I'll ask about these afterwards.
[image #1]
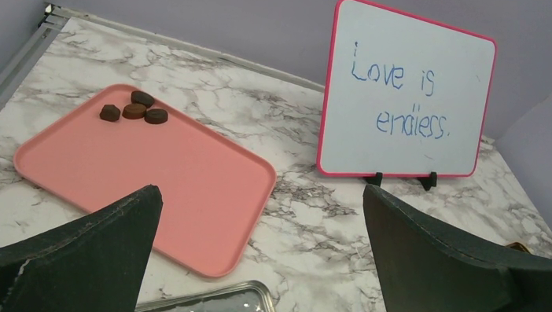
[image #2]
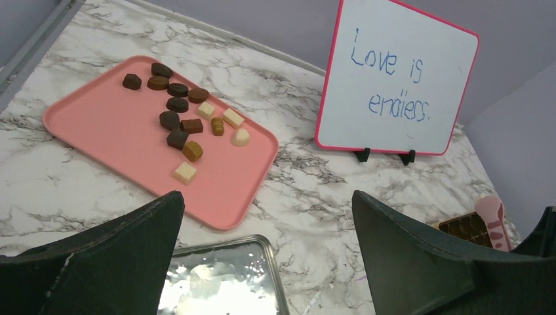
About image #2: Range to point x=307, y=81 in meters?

Depth: 0.707 m.

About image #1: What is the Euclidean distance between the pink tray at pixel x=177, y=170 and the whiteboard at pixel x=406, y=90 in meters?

roughly 0.432 m

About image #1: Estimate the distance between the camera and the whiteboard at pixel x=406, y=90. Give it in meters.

The camera is 0.630 m from the whiteboard at pixel x=406, y=90.

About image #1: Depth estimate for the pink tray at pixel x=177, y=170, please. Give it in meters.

Roughly 0.499 m.

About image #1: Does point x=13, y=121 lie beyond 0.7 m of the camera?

no

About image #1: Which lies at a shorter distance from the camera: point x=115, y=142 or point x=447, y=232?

Point x=447, y=232 is closer.

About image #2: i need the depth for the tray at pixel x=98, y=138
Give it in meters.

Maybe 0.399 m.

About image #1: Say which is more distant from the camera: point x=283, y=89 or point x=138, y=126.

I think point x=283, y=89.

